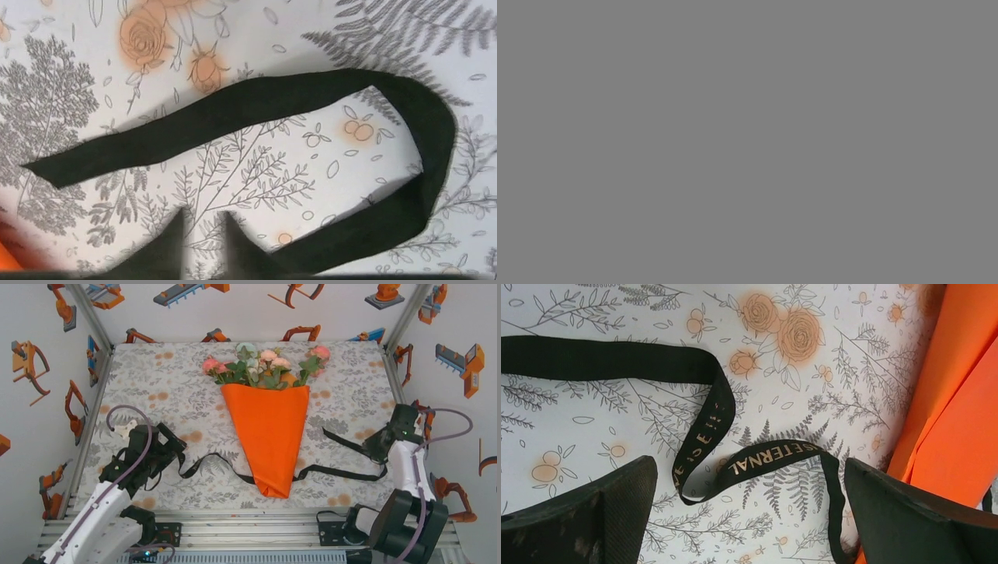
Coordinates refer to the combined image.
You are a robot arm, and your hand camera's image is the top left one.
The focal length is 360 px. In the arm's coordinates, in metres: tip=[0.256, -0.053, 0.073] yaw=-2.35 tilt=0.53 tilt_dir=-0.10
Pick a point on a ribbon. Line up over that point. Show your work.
Ribbon: at (279, 99)
Going straight down, the gripper lands at: (243, 158)
Error right in the picture ≈ 0.017 m
Error up in the picture ≈ 0.037 m
Picture right, in the arm's axes = (cos(yaw), sin(yaw)) = (cos(-2.35), sin(-2.35)) = (-0.703, -0.711)
Picture up, in the arm's axes = (-sin(yaw), cos(yaw)) = (0.711, -0.703)
Move = error right × picture right + error up × picture up = 0.017 × (-0.703, -0.711) + 0.037 × (0.711, -0.703) = (0.014, -0.038) m
Target = tip + move = (0.256, -0.053) + (0.014, -0.038) = (0.270, -0.091) m
Distance to move = √(0.014² + (-0.038)²) = 0.040 m
Already lined up (within 0.02 m)? 0.040 ≥ 0.02, so no
